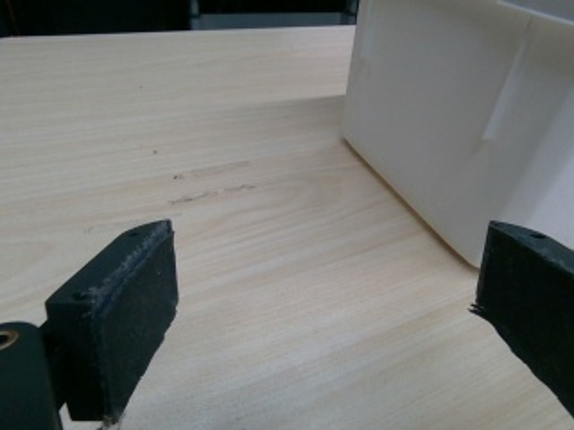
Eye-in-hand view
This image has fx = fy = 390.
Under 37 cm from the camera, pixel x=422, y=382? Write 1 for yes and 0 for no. 1
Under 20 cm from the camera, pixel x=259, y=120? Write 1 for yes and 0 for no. 0
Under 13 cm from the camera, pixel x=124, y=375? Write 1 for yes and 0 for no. 1
